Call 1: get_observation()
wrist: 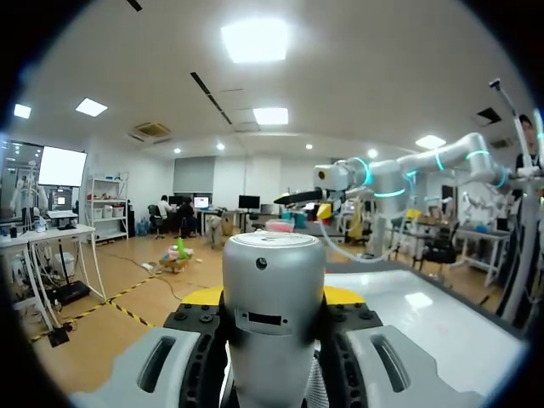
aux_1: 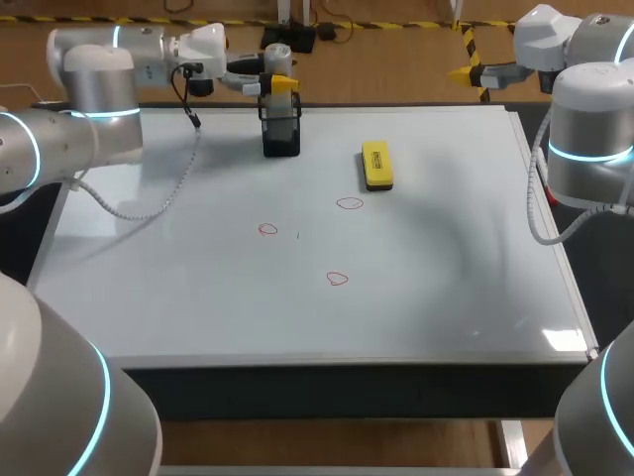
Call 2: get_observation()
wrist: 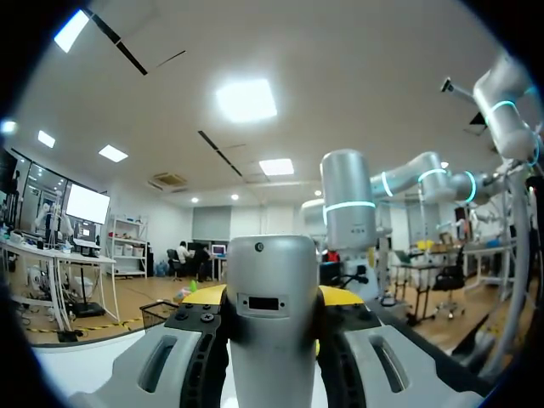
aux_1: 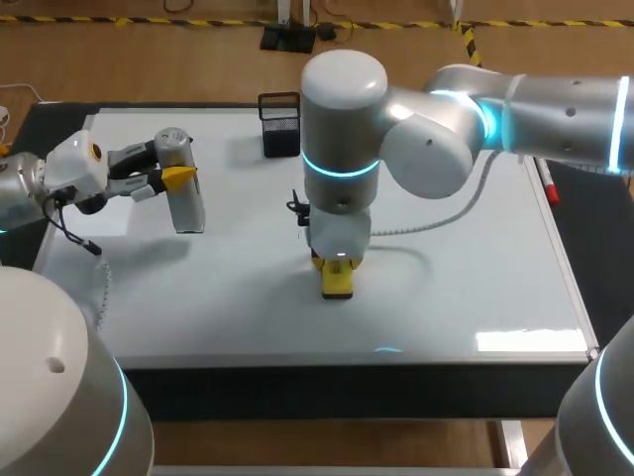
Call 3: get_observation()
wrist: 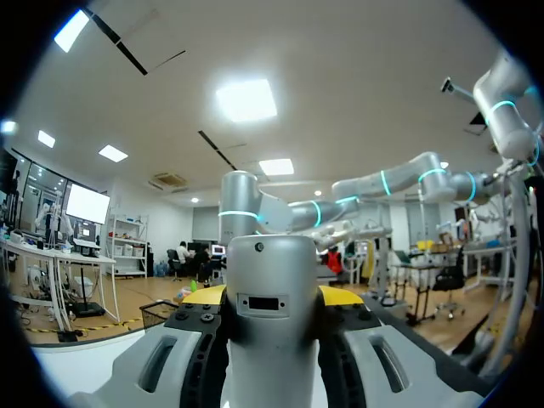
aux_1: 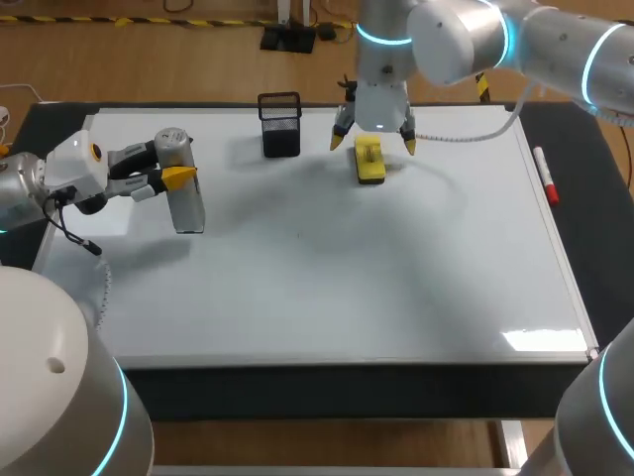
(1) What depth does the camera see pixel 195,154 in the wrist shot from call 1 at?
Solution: 475 centimeters
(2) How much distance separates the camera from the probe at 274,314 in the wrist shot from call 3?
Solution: 7 centimeters
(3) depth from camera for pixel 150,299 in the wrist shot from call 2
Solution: 220 centimeters
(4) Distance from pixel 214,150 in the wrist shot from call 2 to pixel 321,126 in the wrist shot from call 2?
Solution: 182 centimeters
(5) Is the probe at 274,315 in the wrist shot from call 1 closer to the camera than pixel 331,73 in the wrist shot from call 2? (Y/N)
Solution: Y
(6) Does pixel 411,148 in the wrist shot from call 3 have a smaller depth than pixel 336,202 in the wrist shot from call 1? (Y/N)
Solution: N
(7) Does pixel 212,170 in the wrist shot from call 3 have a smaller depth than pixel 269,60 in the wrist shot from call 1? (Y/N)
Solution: N
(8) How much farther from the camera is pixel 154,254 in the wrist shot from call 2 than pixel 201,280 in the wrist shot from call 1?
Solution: 223 centimeters
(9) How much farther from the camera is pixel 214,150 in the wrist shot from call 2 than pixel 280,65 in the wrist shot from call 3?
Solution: 153 centimeters
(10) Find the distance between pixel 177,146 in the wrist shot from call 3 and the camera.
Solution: 264 centimeters
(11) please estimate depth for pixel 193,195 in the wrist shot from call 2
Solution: 484 centimeters
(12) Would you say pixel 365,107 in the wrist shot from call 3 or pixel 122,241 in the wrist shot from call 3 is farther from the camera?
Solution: Pixel 122,241 in the wrist shot from call 3
